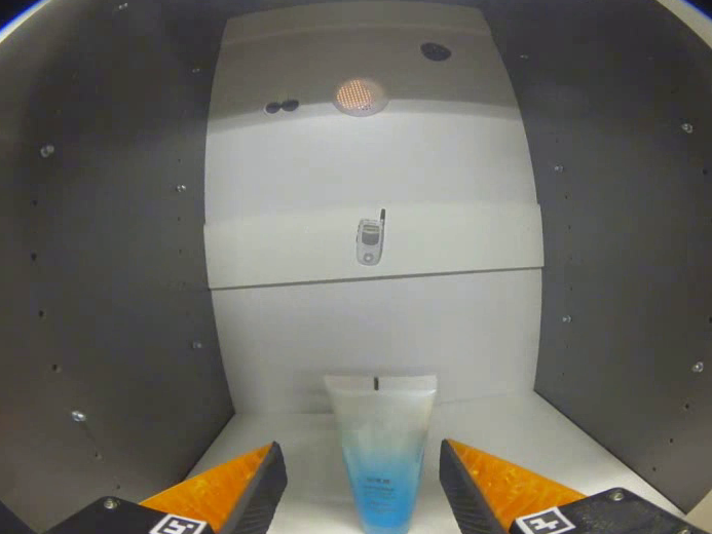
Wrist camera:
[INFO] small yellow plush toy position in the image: Small yellow plush toy not visible
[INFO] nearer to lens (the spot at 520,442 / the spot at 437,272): The spot at 520,442
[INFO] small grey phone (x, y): 370,240
